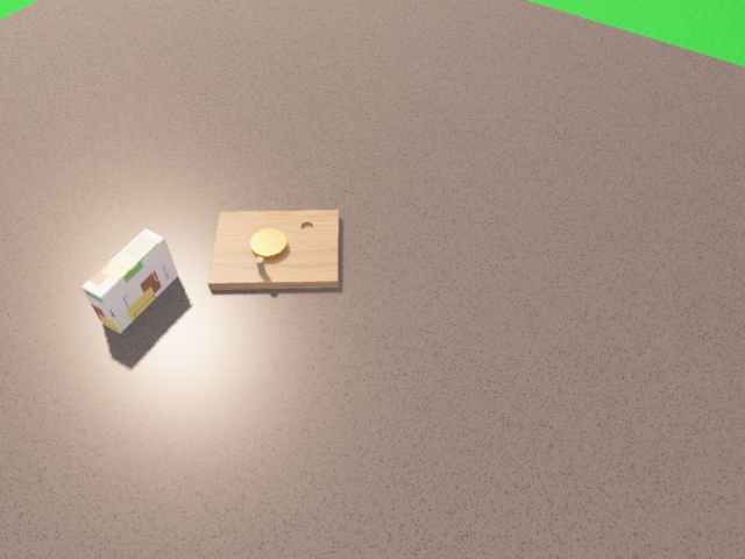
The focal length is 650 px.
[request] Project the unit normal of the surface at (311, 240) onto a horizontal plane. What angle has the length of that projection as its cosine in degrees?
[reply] 90 deg
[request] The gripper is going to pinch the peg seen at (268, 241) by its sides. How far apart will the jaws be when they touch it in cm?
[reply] 2.9 centimeters
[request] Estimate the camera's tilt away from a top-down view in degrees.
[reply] 39 deg
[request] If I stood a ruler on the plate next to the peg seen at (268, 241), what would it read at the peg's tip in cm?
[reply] 0.6 centimeters
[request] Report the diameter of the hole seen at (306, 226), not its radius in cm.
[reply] 1.0 centimeters
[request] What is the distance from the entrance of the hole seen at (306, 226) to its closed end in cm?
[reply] 0.3 centimeters
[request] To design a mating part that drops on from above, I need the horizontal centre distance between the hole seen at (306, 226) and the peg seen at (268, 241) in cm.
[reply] 3.7 centimeters
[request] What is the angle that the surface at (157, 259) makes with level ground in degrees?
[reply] 90 deg
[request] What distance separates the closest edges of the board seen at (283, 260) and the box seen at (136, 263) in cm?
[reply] 2.6 centimeters
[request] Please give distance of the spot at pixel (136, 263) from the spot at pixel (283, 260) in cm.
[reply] 11.1 centimeters
